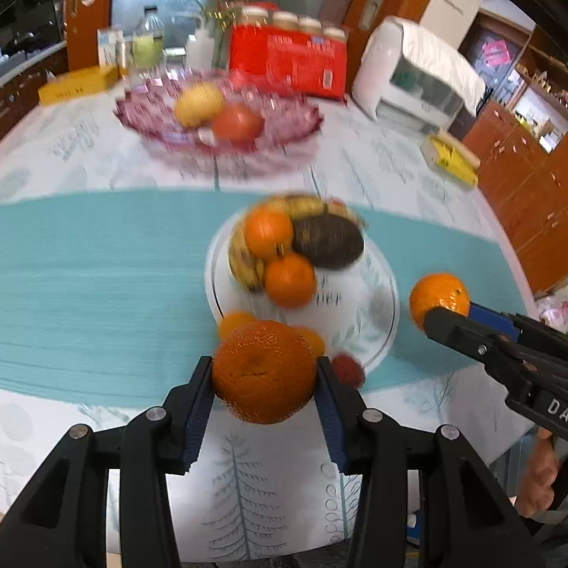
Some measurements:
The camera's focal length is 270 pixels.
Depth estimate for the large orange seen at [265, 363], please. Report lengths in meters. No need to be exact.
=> It's 0.10 m away.
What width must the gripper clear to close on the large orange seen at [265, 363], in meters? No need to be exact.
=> Best guess: 0.04 m.
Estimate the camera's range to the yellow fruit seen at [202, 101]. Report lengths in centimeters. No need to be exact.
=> It's roughly 28 cm from the lens.
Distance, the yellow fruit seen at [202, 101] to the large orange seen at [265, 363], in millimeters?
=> approx 348 mm
